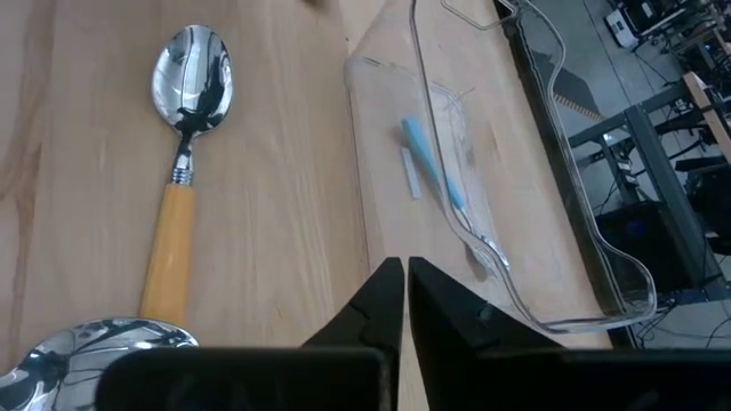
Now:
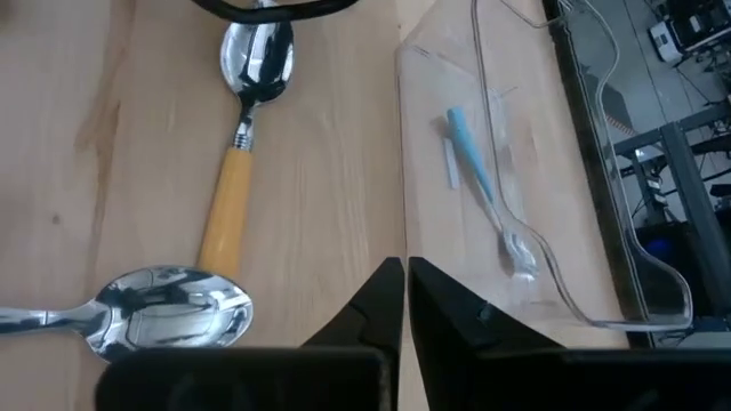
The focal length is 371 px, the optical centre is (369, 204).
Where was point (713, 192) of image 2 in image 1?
[678, 168]
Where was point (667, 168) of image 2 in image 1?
[635, 149]
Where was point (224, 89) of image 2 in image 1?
[159, 123]
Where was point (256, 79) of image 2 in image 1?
[193, 110]
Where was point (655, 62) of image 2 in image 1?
[613, 48]
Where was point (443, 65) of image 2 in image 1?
[395, 74]
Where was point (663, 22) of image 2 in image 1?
[617, 9]
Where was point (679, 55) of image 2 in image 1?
[635, 40]
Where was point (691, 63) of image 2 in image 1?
[647, 46]
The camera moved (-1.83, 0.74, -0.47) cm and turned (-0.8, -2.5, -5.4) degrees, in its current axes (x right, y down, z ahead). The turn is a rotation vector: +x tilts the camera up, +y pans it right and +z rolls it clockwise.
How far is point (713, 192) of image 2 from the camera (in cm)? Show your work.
Match in image 1: (678, 168)
Lens distortion: small
With the camera's turn undone = (678, 168) rotated by (0.8, 2.5, 5.4) degrees = (709, 192)
Parallax in x = 709 - 713 = -4 px, too small to triangulate
Depth by eye ≈ 244.6 cm
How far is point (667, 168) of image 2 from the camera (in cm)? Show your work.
Match in image 1: (635, 149)
Lens distortion: small
With the camera's turn undone = (635, 149) rotated by (0.8, 2.5, 5.4) degrees = (665, 169)
Parallax in x = 665 - 667 = -2 px, too small to triangulate
Depth by eye ≈ 233.5 cm
